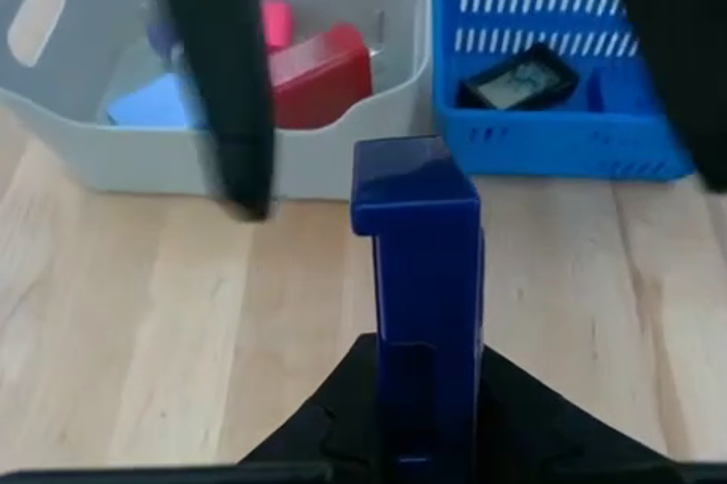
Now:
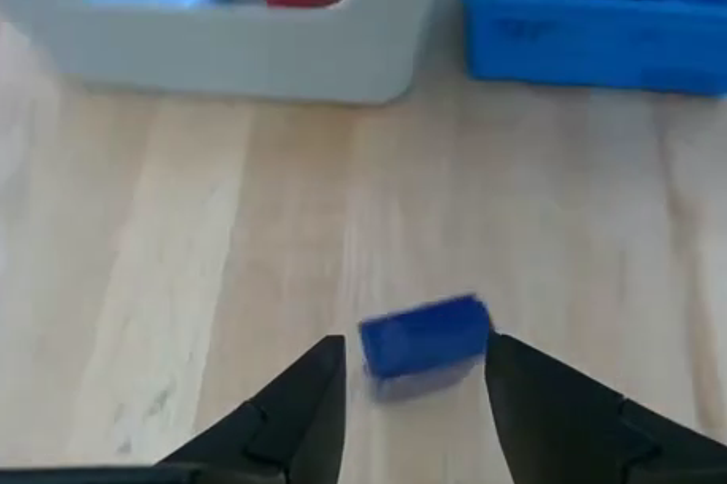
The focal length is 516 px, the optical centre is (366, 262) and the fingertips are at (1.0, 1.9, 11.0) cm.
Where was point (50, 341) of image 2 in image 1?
[73, 429]
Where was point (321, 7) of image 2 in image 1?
[320, 128]
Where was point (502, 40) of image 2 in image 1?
[473, 145]
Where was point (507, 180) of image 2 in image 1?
[485, 264]
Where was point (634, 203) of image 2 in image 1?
[597, 280]
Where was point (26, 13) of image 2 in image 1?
[51, 133]
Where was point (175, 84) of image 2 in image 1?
[184, 189]
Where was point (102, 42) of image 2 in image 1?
[122, 158]
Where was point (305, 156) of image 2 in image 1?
[304, 249]
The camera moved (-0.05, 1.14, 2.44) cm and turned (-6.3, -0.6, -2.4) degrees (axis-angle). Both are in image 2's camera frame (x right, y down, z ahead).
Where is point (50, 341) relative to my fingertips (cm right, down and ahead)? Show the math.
In image 1: (73, 429)
Lens distortion: small
Corrected for the turn = (73, 429) rotated by (6.3, 0.6, 2.4) degrees = (83, 356)
Shift in x = 83 − 50 = 33 px
Pixels from centre = 83 − 366 = -283 px
Depth = (focal length × move right − pixels from centre × move ahead) / shift = (516 × (-0.05) − (-283) × 2.44) / 33 = (-25.8 − (-690.52)) / 33 = 664.72 / 33 = 20.1 cm
Right of the camera ≈ -12.4 cm
Down from the camera ≈ 3.2 cm
From the fingertips = (right, down, depth) − fingertips = (-12.4, 3.2, 20.1) − (1.0, 1.9, 11.0) = (-13.4, 1.3, 9.1) cm
Between the fingers? no
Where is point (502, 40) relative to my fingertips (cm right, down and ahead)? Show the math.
In image 1: (473, 145)
Lens distortion: small
Corrected for the turn = (473, 145) rotated by (6.3, 0.6, 2.4) degrees = (488, 88)
Shift in y = 88 − 40 = 48 px
Pixels from centre = 88 − 262 = -174 px
Depth = (focal length × move down − pixels from centre × move ahead) / shift = (516 × 1.14 − (-174) × 2.44) / 48 = (588.24 − (-424.56)) / 48 = 1012.8 / 48 = 21.1 cm
Right of the camera = (x − centre x) × depth / focal length = (502 − 366) × 21.1 / 516 = 5.6 cm
Down from the camera = (y − centre y) × depth / focal length = (40 − 262) × 21.1 / 516 = -9.1 cm
From the fingertips = (right, down, depth) − fingertips = (5.6, -9.1, 21.1) − (1.0, 1.9, 11.0) = (4.6, -11.0, 10.1) cm
Between the fingers? no
